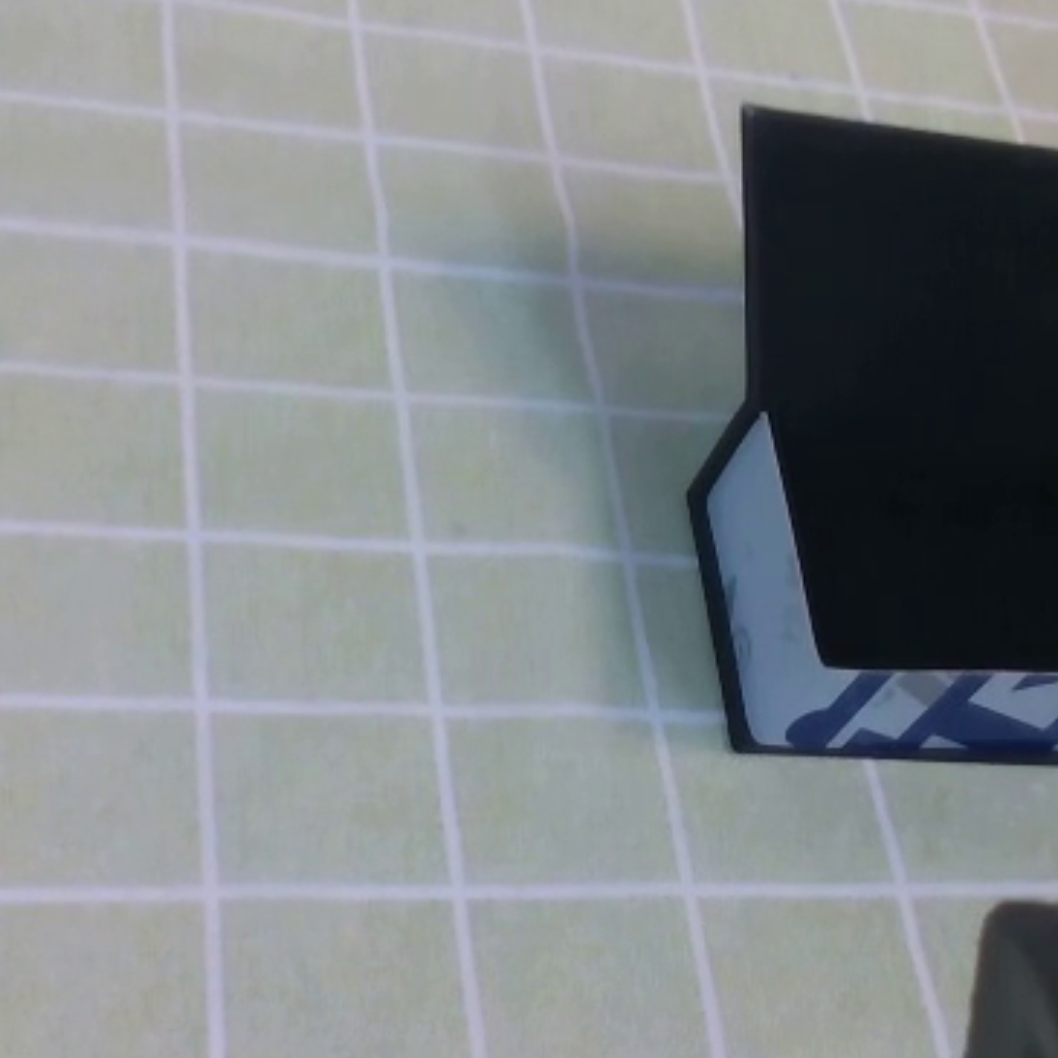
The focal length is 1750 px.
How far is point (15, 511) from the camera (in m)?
0.359
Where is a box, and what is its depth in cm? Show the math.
Location: (1036, 500)
Edges: (1034, 760), (1057, 151)
Apparent span = sqrt((1057 - 1034)^2 + (760 - 151)^2) = 609 px
Physical span ≈ 13.6 cm
Distance from the camera = focal length * physical span / apparent span = 1750 * 13.6 / 609 = 39.1 cm
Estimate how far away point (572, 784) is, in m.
0.359
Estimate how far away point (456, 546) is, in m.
0.382
